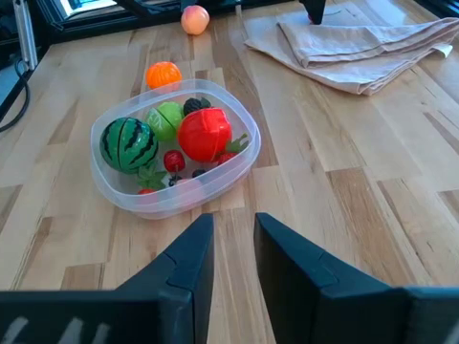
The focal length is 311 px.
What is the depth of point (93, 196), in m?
0.34
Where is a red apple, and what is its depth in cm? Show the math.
Location: (204, 134)
Edge pixels: (184, 150), (227, 116)
Span in the image = √((227 - 184)² + (150 - 116)²) = 55 px
Physical span ≈ 5.5 cm
Distance from the camera = focal length · physical span / span in the image = 311 · 5.5 / 55 = 31.1 cm
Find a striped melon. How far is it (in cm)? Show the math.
Location: (129, 143)
Edge pixels: (101, 134), (155, 155)
Span in the image = √((155 - 101)² + (155 - 134)²) = 58 px
Physical span ≈ 5.7 cm
Distance from the camera = focal length · physical span / span in the image = 311 · 5.7 / 58 = 30.6 cm
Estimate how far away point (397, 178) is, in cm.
29.8
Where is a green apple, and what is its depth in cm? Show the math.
Location: (167, 119)
Edge pixels: (152, 130), (182, 110)
Span in the image = √((182 - 152)² + (130 - 110)²) = 36 px
Physical span ≈ 4.0 cm
Distance from the camera = focal length · physical span / span in the image = 311 · 4.0 / 36 = 34.6 cm
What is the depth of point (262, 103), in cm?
41.0
